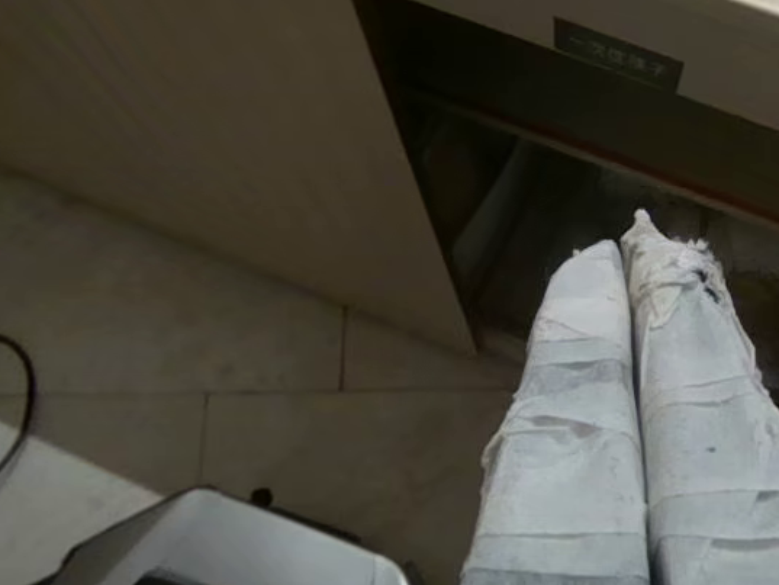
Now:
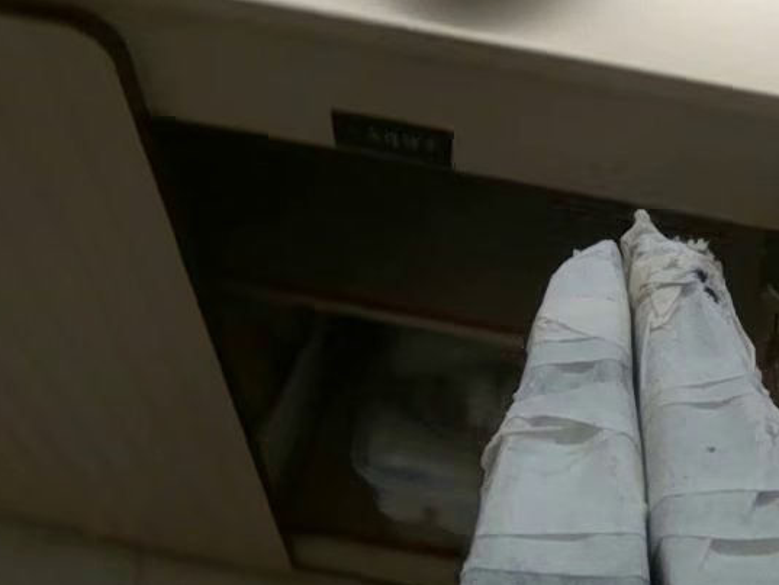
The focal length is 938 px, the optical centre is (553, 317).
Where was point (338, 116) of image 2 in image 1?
[561, 24]
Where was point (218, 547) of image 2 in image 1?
[414, 326]
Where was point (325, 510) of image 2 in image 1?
[515, 310]
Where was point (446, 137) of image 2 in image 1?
[675, 65]
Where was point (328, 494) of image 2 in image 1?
[519, 295]
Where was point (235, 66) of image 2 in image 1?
out of view
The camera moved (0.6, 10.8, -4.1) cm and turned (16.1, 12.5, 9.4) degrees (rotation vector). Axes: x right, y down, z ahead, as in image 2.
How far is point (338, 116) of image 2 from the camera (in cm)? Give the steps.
In image 1: (561, 24)
Lens distortion: small
Corrected for the turn = (561, 24) rotated by (-16.1, -12.5, -9.4) degrees = (331, 312)
Shift in y = 312 − 116 = 196 px
Pixels from centre = 312 − 317 = -5 px
Depth = (focal length × move down − pixels from centre × move ahead) ÷ shift = (938 × 10.8 − (-5) × (-4.1)) ÷ 196 = (10130.4 − 20.5) ÷ 196 = 10109.9 ÷ 196 = 51.6 cm
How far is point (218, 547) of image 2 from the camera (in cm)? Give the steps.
In image 1: (414, 326)
Lens distortion: small
Corrected for the turn = (414, 326) rotated by (-16.1, -12.5, -9.4) degrees = (208, 650)
Shift in y = 650 − 547 = 103 px
Pixels from centre = 650 − 317 = 333 px
Depth = (focal length × move down − pixels from centre × move ahead) ÷ shift = (938 × 10.8 − 333 × (-4.1)) ÷ 103 = (10130.4 − (-1365.3)) ÷ 103 = 11495.7 ÷ 103 = 111.6 cm
